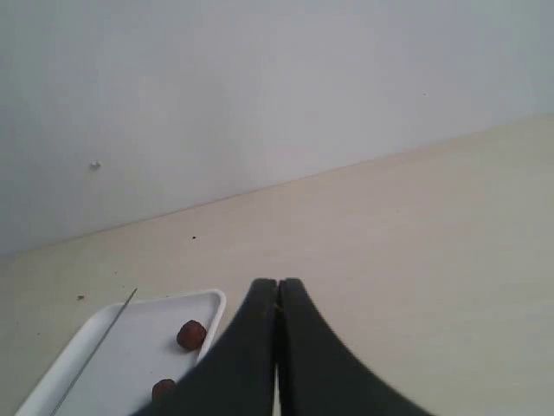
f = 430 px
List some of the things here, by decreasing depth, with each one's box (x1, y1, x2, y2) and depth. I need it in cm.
- white tray: [16, 289, 226, 416]; 45.2 cm
- dark red ball: [177, 320, 207, 351]; 41.6 cm

